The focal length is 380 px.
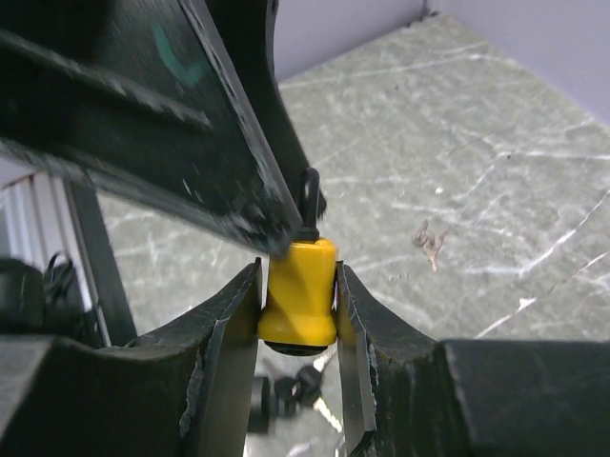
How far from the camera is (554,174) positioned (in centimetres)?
50.9

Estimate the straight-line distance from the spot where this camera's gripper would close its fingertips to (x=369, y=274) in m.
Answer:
0.33

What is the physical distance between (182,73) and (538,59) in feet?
2.24

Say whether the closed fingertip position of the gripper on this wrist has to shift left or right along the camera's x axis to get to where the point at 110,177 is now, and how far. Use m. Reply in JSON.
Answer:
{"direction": "left", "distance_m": 0.045}

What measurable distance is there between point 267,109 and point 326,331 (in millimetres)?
134

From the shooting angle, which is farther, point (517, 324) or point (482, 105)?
point (482, 105)

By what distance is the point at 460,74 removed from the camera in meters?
0.62

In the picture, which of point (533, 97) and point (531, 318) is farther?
point (533, 97)

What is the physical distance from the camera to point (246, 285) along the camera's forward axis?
0.385 feet

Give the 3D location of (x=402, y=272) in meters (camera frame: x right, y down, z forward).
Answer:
(0.112, 0.057, 0.461)

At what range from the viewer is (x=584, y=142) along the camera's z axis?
0.53m

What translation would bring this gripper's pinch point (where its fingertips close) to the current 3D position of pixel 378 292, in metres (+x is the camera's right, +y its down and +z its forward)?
(0.086, 0.061, 0.302)

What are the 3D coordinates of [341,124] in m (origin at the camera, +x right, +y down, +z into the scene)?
(0.047, -0.162, 0.593)

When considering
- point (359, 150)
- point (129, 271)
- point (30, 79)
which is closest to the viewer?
point (30, 79)

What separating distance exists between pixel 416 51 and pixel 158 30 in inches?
26.38

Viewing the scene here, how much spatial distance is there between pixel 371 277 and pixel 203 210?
0.39 m

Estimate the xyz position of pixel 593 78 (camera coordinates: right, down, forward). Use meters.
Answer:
(0.407, -0.214, 0.537)

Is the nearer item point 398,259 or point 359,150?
point 398,259

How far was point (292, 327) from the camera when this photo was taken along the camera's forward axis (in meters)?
0.11

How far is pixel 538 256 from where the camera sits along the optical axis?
1.490ft

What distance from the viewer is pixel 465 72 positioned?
24.58 inches

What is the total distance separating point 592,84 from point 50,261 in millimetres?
809

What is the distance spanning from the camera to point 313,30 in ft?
2.15

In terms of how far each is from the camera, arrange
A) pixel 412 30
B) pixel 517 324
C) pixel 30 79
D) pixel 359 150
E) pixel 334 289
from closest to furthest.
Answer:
pixel 30 79 → pixel 334 289 → pixel 517 324 → pixel 359 150 → pixel 412 30

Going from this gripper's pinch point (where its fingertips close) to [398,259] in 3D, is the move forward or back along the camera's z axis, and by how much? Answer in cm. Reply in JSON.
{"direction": "forward", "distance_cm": 32.1}

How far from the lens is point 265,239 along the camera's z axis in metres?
0.10

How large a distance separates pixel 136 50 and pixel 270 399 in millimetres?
83
